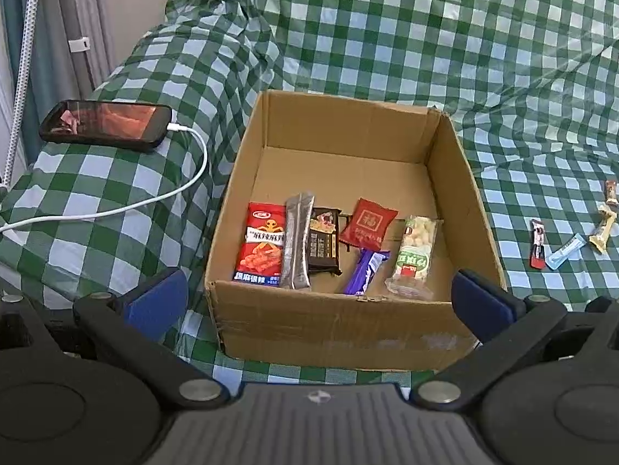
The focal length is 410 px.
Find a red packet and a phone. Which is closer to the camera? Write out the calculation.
Red packet: pixel (365, 231), depth ≈ 51.1 cm
Phone: pixel (137, 127), depth ≈ 42.2 cm
Compare the depths: 42.2 < 51.1
Answer: phone
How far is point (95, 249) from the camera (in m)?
0.318
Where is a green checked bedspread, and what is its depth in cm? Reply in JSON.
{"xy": [553, 48], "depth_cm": 74.4}
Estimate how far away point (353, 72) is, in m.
0.798
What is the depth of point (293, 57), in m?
0.789
